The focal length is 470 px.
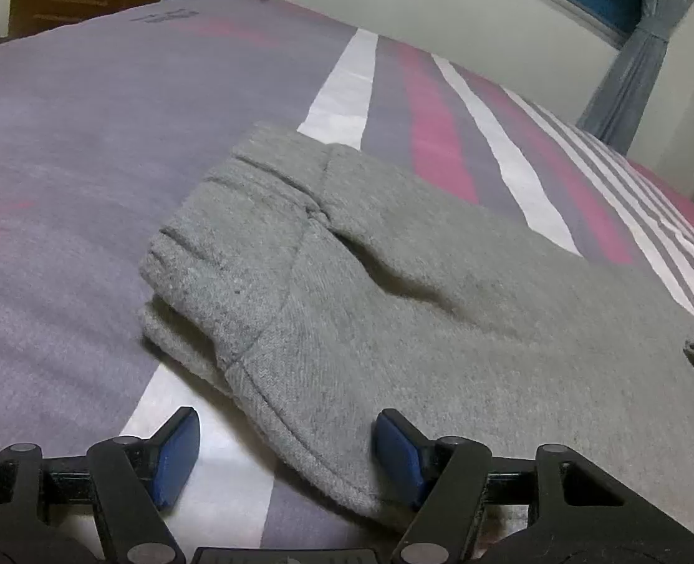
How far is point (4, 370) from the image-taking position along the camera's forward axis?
0.112 metres

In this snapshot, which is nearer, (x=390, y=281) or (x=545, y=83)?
(x=390, y=281)

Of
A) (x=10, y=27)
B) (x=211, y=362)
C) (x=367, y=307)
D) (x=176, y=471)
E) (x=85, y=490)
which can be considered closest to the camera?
(x=85, y=490)

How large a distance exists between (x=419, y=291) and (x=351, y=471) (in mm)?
87

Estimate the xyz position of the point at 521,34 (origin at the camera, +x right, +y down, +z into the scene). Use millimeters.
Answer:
(768, -1037, 1641)

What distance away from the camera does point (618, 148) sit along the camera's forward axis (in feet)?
5.821

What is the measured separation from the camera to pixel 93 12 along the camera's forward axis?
4.962 feet

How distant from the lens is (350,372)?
140 millimetres

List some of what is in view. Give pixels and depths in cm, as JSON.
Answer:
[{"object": "grey pants", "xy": [351, 276], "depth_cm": 16.5}]

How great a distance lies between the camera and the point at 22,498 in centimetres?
5.9

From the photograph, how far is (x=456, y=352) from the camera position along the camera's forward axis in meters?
0.174

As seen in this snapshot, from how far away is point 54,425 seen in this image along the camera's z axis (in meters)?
0.107

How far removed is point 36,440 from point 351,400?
0.304 ft

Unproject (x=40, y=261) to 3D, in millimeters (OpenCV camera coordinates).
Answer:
(-117, -9, 149)

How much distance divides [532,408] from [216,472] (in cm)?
11.6

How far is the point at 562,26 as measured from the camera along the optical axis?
5.266ft

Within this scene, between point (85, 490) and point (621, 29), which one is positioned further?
point (621, 29)

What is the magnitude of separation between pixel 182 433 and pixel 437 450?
62 mm
